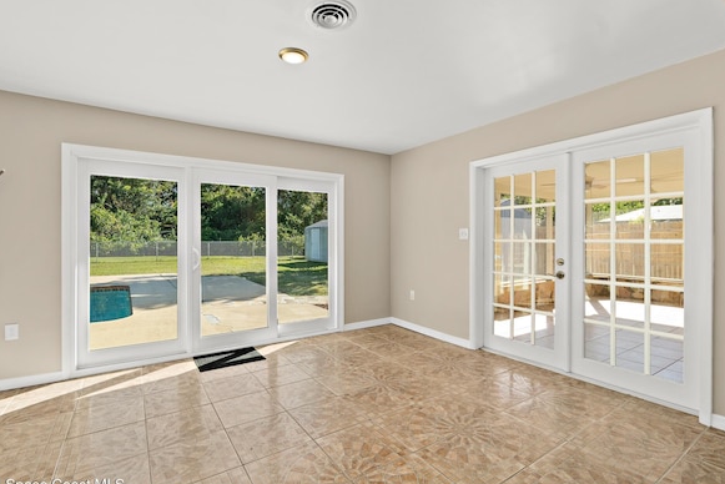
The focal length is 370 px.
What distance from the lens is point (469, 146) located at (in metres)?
4.25

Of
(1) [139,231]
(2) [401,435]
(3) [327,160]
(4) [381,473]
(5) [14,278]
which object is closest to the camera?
(4) [381,473]

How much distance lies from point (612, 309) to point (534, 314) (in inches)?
27.9

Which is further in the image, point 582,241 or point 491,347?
point 491,347

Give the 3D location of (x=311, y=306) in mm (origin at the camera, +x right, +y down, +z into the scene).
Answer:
(-681, 847, 4824)

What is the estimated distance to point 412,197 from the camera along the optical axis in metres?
5.08

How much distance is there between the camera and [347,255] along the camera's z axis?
5.02 meters

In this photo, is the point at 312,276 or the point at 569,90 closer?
the point at 569,90

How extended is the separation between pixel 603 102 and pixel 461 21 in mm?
1727

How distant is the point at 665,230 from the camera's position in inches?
112

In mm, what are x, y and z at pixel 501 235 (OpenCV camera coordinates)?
(1531, -77, 4099)

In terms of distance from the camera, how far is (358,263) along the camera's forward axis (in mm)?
5136

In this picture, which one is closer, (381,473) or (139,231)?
(381,473)

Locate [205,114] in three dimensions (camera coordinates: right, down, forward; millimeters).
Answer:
(-1563, -1270, 3599)

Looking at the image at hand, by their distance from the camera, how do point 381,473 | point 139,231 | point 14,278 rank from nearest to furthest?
point 381,473 < point 14,278 < point 139,231

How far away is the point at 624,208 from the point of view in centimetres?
308

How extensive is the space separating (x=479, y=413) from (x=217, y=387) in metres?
2.15

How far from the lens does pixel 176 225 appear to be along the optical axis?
3855mm

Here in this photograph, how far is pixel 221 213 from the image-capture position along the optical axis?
4093 millimetres

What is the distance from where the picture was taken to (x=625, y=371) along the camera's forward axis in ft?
10.0

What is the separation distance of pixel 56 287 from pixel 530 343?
14.8 feet

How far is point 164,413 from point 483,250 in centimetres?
346

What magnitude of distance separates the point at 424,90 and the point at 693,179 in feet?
6.78
